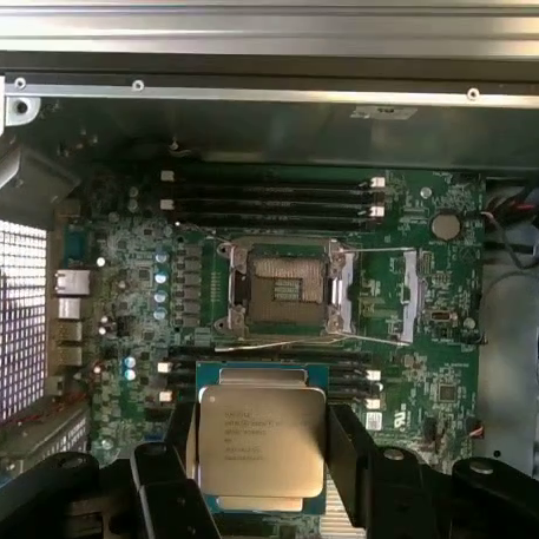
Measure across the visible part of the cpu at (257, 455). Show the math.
True span ≈ 4.2 cm
Edges: (256, 511), (259, 365)
Span in the image = √((259 - 256)² + (511 - 365)²) = 146 px
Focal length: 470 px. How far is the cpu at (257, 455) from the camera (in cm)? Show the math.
Distance = focal length × true span / span in the image = 470 × 4.2 / 146 = 13.5 cm
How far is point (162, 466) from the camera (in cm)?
9.6
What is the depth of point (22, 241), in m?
0.273
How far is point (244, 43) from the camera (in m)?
0.188
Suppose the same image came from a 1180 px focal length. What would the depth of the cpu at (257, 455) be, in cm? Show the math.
Distance = focal length × true span / span in the image = 1180 × 4.2 / 146 = 33.9 cm
